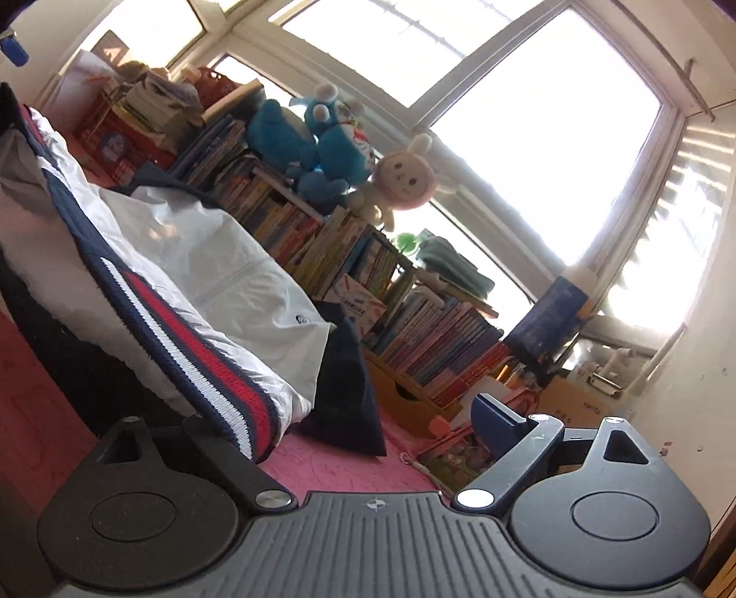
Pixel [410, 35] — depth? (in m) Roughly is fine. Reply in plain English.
Maybe 0.86 m.
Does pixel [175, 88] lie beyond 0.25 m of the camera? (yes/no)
Yes.
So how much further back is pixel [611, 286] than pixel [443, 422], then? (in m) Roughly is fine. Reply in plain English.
Pixel [611, 286] is 0.25 m farther back.
